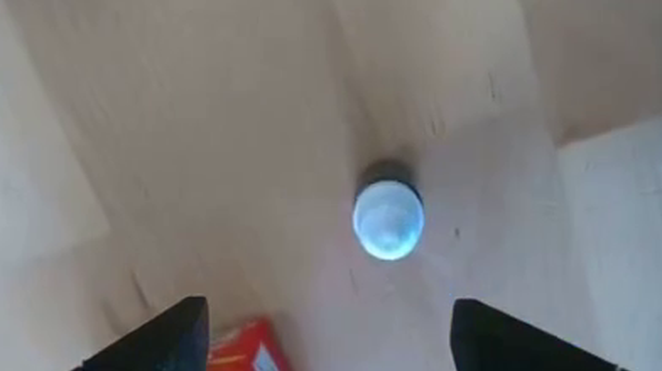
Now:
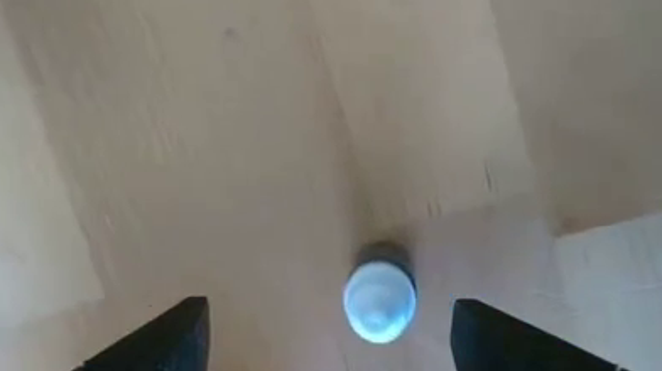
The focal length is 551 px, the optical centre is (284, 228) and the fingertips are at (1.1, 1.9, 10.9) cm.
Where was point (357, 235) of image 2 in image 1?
[361, 155]
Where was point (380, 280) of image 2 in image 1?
[390, 200]
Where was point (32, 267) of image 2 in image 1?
[33, 203]
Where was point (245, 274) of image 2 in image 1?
[249, 200]
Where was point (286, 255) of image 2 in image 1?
[290, 179]
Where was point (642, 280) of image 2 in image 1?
[641, 184]
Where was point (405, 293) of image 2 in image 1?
[414, 211]
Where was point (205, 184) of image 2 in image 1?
[202, 111]
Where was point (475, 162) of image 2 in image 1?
[479, 77]
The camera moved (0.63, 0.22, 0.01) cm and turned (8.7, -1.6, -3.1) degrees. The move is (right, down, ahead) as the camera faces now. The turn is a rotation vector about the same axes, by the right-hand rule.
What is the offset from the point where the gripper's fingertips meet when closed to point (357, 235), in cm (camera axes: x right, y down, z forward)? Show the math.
Same point in image 1: (361, 155)
Lens distortion: small
Corrected for the turn = (361, 155) rotated by (-8.7, 1.6, 3.1) degrees = (378, 244)
Parallax in x = 378 - 357 = 21 px
Pixels from centre = 378 - 284 = 94 px
Depth = (focal length * move right - pixels from centre * move ahead) / parallax = (551 * 0.63 - 94 * 0.01) / 21 = (347.13 - 0.94) / 21 = 346.19 / 21 = 16.5 cm
Right of the camera = (x - centre x) * depth / focal length = (357 - 284) * 16.5 / 551 = 2.2 cm
Down from the camera = (y - centre y) * depth / focal length = (235 - 228) * 16.5 / 551 = 0.2 cm
Offset = (right, down, depth) - fingertips = (2.2, 0.2, 16.5) - (1.1, 1.9, 10.9) = (1.1, -1.7, 5.6) cm
If I closed now, would that point be between the fingertips? no
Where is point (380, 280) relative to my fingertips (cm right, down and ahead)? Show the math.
Same point in image 1: (390, 200)
Lens distortion: small
Corrected for the turn = (390, 200) rotated by (-8.7, 1.6, 3.1) degrees = (406, 290)
Parallax in x = 406 - 380 = 26 px
Pixels from centre = 406 - 284 = 122 px
Depth = (focal length * move right - pixels from centre * move ahead) / parallax = (551 * 0.63 - 122 * 0.01) / 26 = (347.13 - 1.22) / 26 = 345.91 / 26 = 13.3 cm
Right of the camera = (x - centre x) * depth / focal length = (380 - 284) * 13.3 / 551 = 2.3 cm
Down from the camera = (y - centre y) * depth / focal length = (280 - 228) * 13.3 / 551 = 1.3 cm
Offset = (right, down, depth) - fingertips = (2.3, 1.3, 13.3) - (1.1, 1.9, 10.9) = (1.2, -0.6, 2.4) cm
If I closed now, would that point be between the fingertips? no
